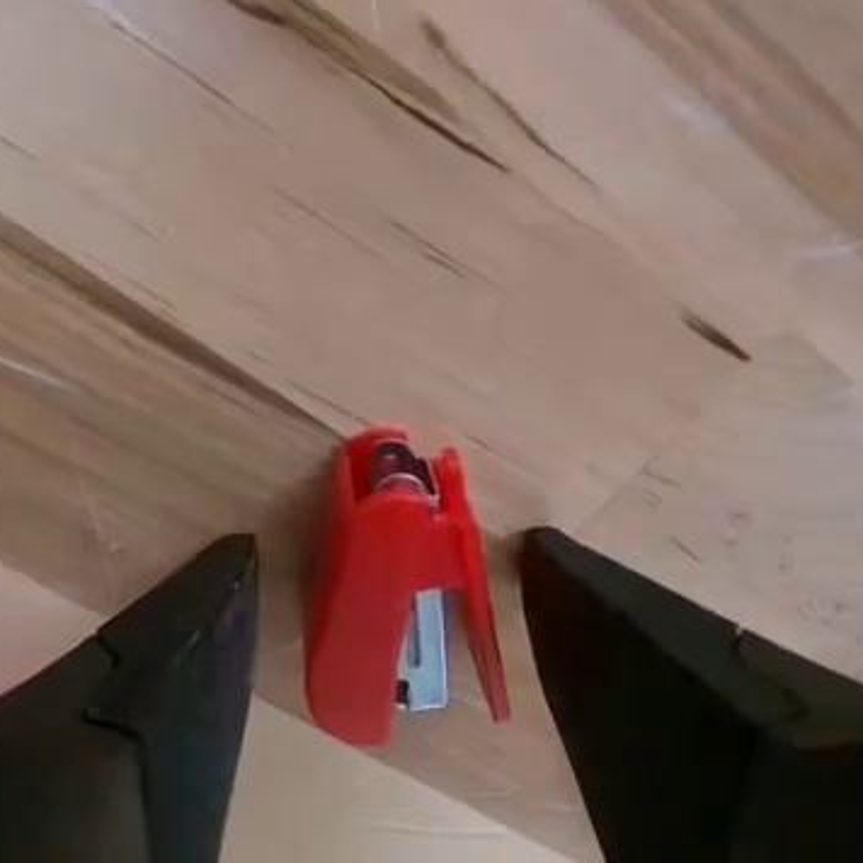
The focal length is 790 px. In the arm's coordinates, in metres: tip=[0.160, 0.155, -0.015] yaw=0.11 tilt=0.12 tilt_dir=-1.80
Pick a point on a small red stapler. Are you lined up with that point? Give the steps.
Small red stapler: at (393, 585)
Where the gripper would land: (407, 562)
Gap right in the image ~ -0.002 m
Gap up in the image ~ 0.006 m, after correcting for the viewing angle (in raw pixels, the point is below the landing spot)
Image right, in the arm's axes = (cos(yaw), sin(yaw)) = (cos(0.11), sin(0.11)) = (0.994, 0.110)
Image up, in the arm's axes = (-sin(yaw), cos(yaw)) = (-0.110, 0.994)
Move = gap right * image right + gap up * image up = -0.002 * (0.994, 0.110) + 0.006 * (-0.110, 0.994) = (-0.003, 0.006) m
Target = tip + move = (0.160, 0.155) + (-0.003, 0.006) = (0.157, 0.161) m
Length of the move = sqrt((-0.003)**2 + 0.006**2) = 0.007 m
Lined up (within 0.02 m)? 0.007 < 0.02, so yes
